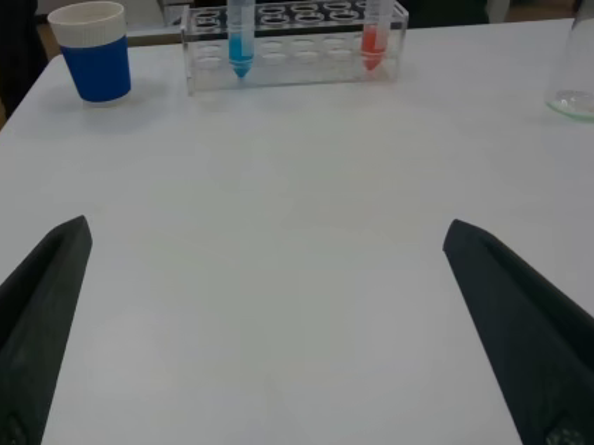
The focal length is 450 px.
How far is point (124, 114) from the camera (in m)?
0.489
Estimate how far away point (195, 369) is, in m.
0.255
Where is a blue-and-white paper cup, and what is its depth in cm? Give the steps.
Location: (104, 69)
Endpoints: (64, 55), (127, 49)
Apparent span = √((127 − 64)² + (55 − 49)²) = 63 px
Actual span ≈ 6.4 cm
Depth = focal length × actual span ÷ apparent span = 450 × 6.4 ÷ 63 = 45.7 cm
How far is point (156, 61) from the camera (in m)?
0.591
